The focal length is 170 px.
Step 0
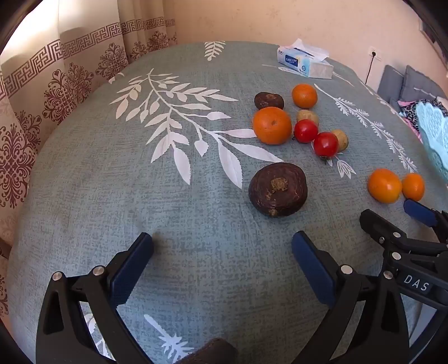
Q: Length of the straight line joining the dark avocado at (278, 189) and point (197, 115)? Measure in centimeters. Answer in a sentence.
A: The segment joining the dark avocado at (278, 189) and point (197, 115) has a length of 14.4 cm.
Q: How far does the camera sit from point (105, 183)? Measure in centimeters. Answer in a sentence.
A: The camera sees point (105, 183) at a depth of 14.0 cm.
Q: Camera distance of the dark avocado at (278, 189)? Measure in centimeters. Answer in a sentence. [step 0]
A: The range from the camera to the dark avocado at (278, 189) is 11.1 cm.
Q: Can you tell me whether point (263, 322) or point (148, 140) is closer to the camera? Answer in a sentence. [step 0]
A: Comparing point (263, 322) and point (148, 140), the smaller distance from the camera belongs to point (263, 322).
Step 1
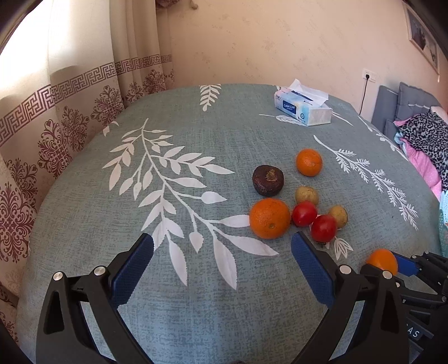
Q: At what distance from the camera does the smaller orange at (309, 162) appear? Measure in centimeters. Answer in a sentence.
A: From where the picture was taken, the smaller orange at (309, 162) is about 20.7 cm away.
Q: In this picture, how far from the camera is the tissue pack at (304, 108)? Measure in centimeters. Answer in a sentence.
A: Relative to the camera, the tissue pack at (304, 108) sits at a depth of 31.1 cm.
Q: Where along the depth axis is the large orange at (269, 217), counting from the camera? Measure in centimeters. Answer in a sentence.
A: The estimated depth of the large orange at (269, 217) from the camera is 14.4 cm.
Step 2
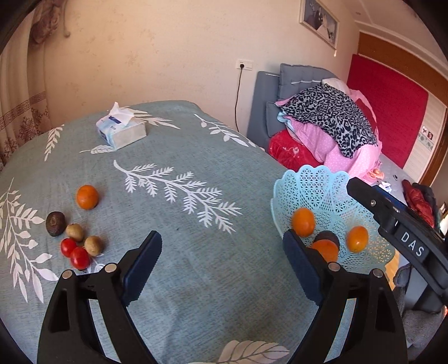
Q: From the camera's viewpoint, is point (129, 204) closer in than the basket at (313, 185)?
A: Yes.
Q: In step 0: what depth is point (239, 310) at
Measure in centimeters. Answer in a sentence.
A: Along the camera's viewing axis, point (239, 310) is 8.5 cm out.
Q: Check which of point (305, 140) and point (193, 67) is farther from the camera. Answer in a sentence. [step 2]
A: Between point (305, 140) and point (193, 67), the greater distance from the camera belongs to point (305, 140).
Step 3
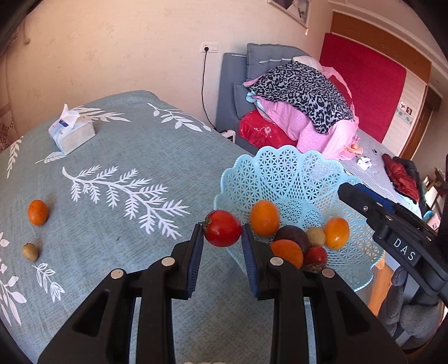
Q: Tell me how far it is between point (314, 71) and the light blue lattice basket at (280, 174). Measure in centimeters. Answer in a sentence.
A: A straight line from point (314, 71) to the light blue lattice basket at (280, 174) would be 152.9 cm long.
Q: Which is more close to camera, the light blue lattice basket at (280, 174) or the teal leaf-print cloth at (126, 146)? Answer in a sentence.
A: Depth-wise, of the light blue lattice basket at (280, 174) and the teal leaf-print cloth at (126, 146), the nearer is the light blue lattice basket.
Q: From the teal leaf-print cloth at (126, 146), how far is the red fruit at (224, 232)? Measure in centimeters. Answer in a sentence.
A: The Euclidean distance from the teal leaf-print cloth at (126, 146) to the red fruit at (224, 232) measures 28.2 cm.
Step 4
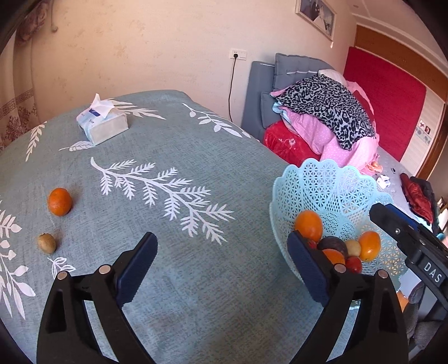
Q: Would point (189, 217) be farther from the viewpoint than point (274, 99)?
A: No.
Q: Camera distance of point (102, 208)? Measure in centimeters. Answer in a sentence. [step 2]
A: The depth of point (102, 208) is 22.3 cm.
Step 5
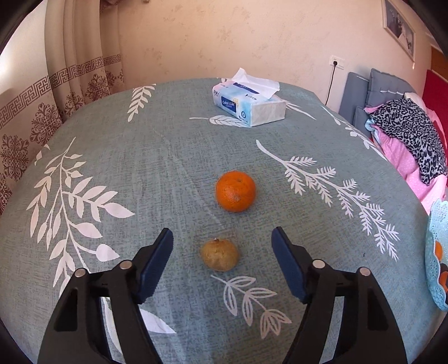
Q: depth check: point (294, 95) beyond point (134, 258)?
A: Yes.
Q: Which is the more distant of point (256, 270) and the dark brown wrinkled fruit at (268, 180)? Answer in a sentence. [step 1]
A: Of point (256, 270) and the dark brown wrinkled fruit at (268, 180), the more distant from the viewpoint is the dark brown wrinkled fruit at (268, 180).
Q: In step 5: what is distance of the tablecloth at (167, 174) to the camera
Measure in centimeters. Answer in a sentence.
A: Along the camera's viewing axis, the tablecloth at (167, 174) is 20.2 cm out.
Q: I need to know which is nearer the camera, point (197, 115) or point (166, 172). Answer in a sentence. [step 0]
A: Between point (166, 172) and point (197, 115), the nearer to the camera turns out to be point (166, 172).
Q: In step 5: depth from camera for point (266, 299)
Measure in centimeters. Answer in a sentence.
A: The camera is separated from point (266, 299) by 11.3 cm.
